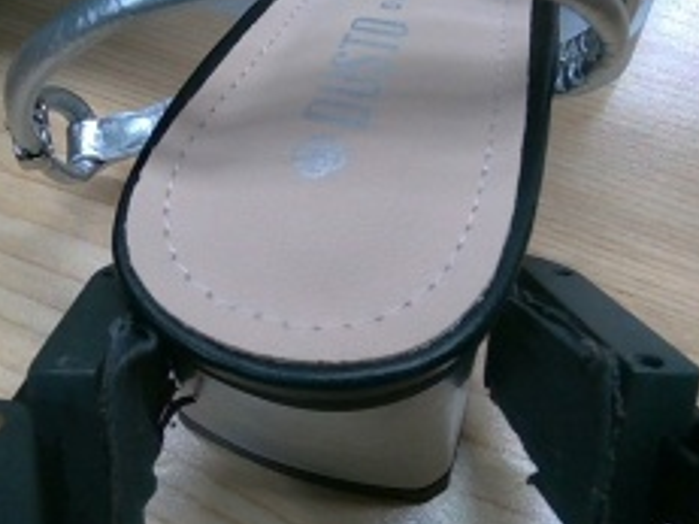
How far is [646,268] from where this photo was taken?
13.9 cm

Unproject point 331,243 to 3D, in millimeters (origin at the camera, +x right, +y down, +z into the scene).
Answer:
(-2, -2, 69)

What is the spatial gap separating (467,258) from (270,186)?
0.023 metres

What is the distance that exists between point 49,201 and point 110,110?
1.23 inches

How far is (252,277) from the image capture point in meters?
0.067

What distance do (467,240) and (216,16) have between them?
0.466 feet

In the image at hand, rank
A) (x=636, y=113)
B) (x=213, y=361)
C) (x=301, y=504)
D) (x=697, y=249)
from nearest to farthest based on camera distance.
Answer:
1. (x=213, y=361)
2. (x=301, y=504)
3. (x=697, y=249)
4. (x=636, y=113)

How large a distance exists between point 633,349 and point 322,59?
5.1 cm

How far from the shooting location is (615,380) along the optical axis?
73mm

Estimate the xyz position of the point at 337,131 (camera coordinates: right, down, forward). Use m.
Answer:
(-0.002, -0.015, 0.078)

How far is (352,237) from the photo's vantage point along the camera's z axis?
7.0 cm

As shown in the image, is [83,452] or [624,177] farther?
[624,177]

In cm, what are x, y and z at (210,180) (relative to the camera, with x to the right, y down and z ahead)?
(-1.6, -0.9, 7.4)

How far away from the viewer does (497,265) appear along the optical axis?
68 millimetres

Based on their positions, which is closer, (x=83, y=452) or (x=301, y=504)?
(x=83, y=452)

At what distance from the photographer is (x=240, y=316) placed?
0.064 m

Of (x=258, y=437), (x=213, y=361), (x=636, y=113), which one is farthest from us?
(x=636, y=113)

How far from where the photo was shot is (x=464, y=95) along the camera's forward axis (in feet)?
0.270

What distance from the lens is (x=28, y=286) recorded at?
135 mm

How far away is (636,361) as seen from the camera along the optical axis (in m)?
0.072

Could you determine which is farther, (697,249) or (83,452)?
(697,249)

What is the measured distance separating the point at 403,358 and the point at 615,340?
0.028 m
